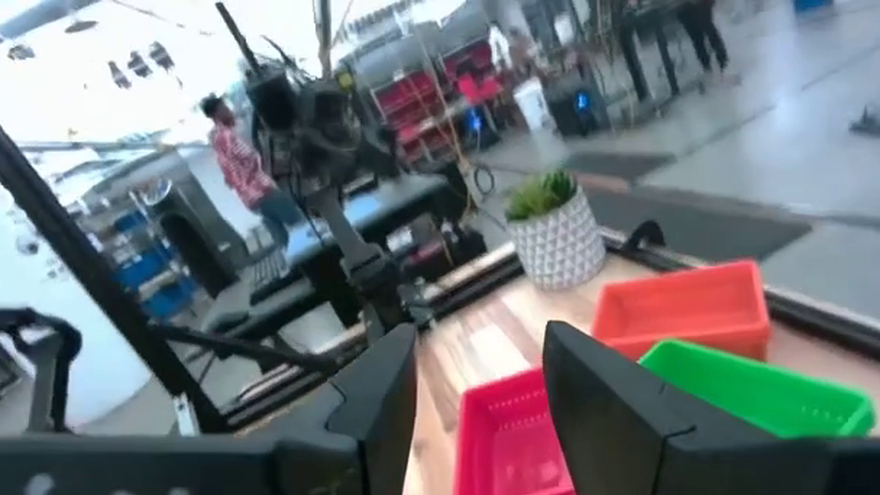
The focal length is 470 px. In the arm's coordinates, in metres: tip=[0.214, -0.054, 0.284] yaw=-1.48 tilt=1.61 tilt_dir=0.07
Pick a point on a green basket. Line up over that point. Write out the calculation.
Green basket: pixel (796, 405)
Going straight down, the gripper lands: below the picture
Gap right in the picture ≈ 0.162 m
Gap up in the picture ≈ 0.193 m
Picture right, in the arm's axes = (cos(yaw), sin(yaw)) = (cos(-1.48), sin(-1.48)) = (0.091, -0.996)
Picture up, in the arm's axes = (-sin(yaw), cos(yaw)) = (0.996, 0.091)
Move = gap right × picture right + gap up × picture up = 0.162 × (0.091, -0.996) + 0.193 × (0.996, 0.091) = (0.207, -0.144) m
Goal = tip + move = (0.214, -0.054) + (0.207, -0.144) = (0.421, -0.198) m
Length of the move = √(0.207² + (-0.144)²) = 0.252 m
Already lined up (within 0.02 m)? 0.252 ≥ 0.02, so no
